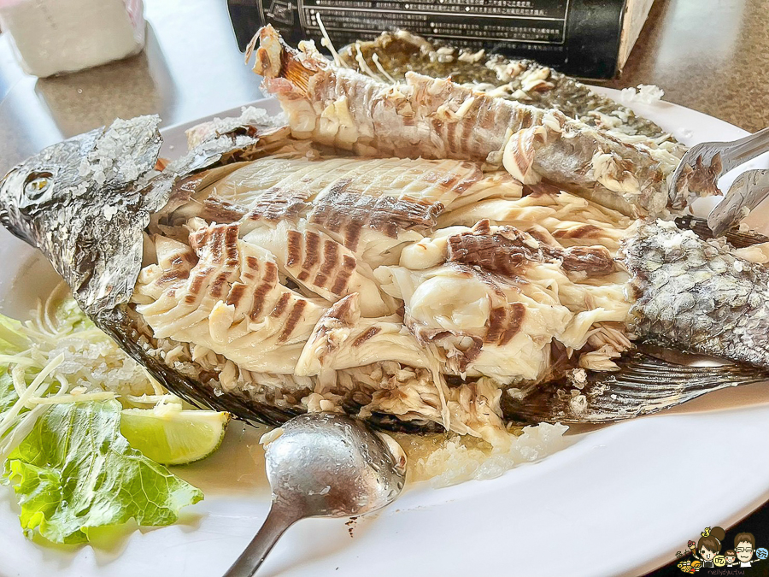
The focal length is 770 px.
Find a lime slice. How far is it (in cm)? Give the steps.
Location: (173, 432)
Opposite edges: (120, 430), (223, 435)
Span in pixels = sqrt((223 - 120)^2 + (435 - 430)^2) = 103 px
Actual span: about 3.8 cm
Depth = focal length * actual span / span in pixels = 770 * 3.8 / 103 = 28.4 cm
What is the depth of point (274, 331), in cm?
27.1
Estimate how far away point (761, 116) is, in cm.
41.9
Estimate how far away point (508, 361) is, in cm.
26.7
